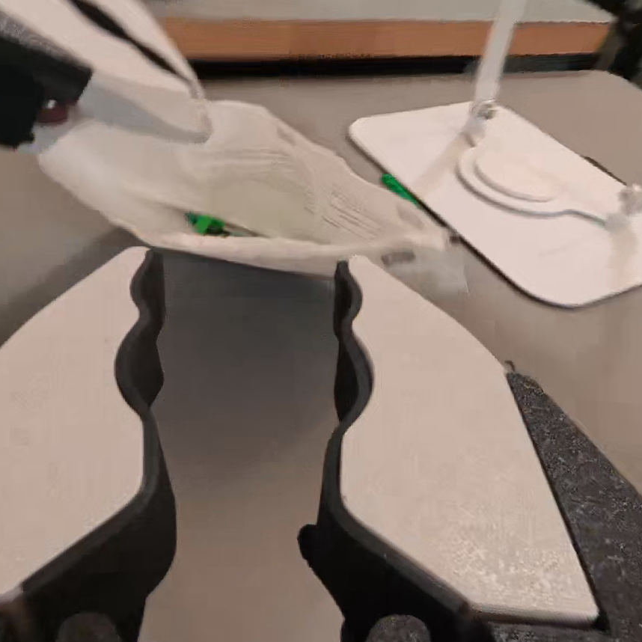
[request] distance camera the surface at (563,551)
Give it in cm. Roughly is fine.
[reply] It's 7 cm away.
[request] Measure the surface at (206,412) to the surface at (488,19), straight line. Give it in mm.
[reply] Straight line: 494 mm.
